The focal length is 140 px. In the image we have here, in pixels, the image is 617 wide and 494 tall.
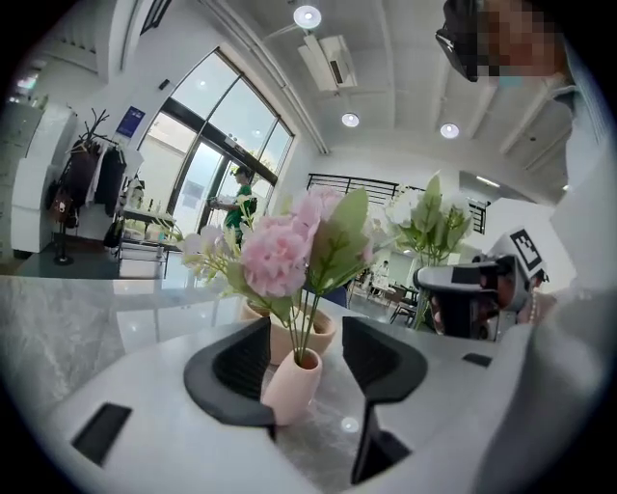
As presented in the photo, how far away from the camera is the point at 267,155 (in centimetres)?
396.7

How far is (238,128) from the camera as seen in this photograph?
2.811 m

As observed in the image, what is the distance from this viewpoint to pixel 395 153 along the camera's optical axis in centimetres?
411.7

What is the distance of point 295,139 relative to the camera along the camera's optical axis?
4385 mm

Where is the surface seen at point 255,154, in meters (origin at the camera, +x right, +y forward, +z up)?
(-1.452, 3.580, 2.614)

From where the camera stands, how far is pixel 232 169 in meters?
3.155

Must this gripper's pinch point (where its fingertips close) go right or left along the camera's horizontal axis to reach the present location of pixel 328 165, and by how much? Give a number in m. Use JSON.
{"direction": "right", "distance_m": 0.800}

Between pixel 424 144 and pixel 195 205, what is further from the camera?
pixel 424 144

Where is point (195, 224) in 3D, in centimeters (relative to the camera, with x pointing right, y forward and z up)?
(-247.5, 273.0, 50.9)

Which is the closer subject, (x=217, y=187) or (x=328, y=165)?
(x=217, y=187)

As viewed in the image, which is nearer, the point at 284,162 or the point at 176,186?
the point at 176,186

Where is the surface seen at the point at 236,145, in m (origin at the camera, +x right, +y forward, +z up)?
(-1.722, 2.912, 2.491)

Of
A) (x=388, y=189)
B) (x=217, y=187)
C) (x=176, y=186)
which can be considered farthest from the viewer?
(x=388, y=189)

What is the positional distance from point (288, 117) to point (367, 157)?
9.917ft

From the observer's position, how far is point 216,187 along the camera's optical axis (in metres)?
2.941

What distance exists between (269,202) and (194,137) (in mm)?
2846

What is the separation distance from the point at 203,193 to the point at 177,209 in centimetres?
67.7

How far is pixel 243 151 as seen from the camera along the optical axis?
315.3 centimetres

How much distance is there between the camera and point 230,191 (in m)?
3.329

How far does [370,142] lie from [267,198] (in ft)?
14.229

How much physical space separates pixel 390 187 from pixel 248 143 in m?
4.505

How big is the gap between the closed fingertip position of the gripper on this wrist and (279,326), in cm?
16.1

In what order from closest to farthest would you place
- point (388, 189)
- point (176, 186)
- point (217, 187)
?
point (176, 186) → point (217, 187) → point (388, 189)

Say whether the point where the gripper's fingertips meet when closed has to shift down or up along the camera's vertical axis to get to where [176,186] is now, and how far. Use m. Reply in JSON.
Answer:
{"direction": "up", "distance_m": 1.237}

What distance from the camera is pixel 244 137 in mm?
3060

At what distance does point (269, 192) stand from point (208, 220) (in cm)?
223.7

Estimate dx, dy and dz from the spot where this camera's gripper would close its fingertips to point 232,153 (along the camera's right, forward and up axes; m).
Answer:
(-1.800, 2.813, 2.304)
